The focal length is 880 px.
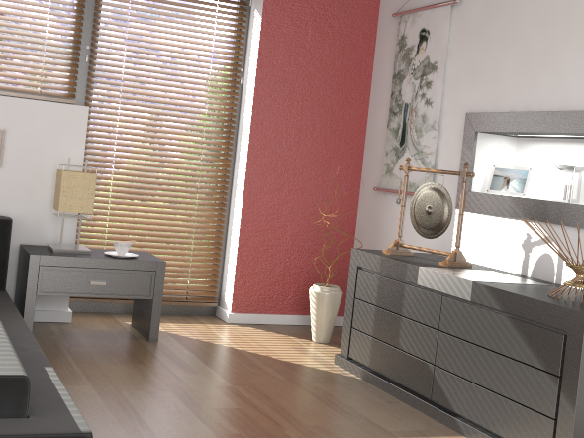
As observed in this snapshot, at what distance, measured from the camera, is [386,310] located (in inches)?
165

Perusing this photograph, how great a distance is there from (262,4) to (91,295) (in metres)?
2.05

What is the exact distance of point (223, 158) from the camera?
18.1 ft

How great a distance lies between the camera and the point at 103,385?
3690 millimetres

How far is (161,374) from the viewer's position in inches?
157

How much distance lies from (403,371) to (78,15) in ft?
9.07

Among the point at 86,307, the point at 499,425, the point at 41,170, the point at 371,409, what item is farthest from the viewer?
the point at 86,307

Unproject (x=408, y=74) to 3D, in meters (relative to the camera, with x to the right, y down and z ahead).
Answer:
(0.69, -0.86, 5.19)

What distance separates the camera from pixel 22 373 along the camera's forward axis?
259cm

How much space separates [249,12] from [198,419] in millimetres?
2935

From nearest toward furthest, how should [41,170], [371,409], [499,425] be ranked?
[499,425], [371,409], [41,170]

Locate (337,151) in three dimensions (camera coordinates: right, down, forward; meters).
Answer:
(0.29, -0.43, 5.58)

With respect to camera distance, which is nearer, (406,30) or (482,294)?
(482,294)

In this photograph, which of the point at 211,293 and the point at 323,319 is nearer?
the point at 323,319

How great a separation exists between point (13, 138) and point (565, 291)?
9.66ft

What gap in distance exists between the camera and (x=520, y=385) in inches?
129

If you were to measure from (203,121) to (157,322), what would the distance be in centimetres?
141

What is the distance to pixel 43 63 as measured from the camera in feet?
16.5

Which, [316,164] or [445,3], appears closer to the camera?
[445,3]

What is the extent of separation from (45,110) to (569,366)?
9.97 feet

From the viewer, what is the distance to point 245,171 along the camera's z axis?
5.34m

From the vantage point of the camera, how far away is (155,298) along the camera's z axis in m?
4.63

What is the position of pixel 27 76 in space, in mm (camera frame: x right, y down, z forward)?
(-1506, -808, 4943)
